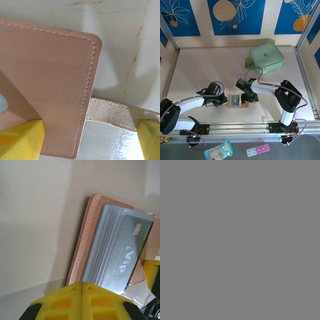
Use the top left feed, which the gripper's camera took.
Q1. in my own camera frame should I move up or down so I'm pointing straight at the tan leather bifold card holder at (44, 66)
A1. up

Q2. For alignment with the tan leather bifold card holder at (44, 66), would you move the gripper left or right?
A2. left

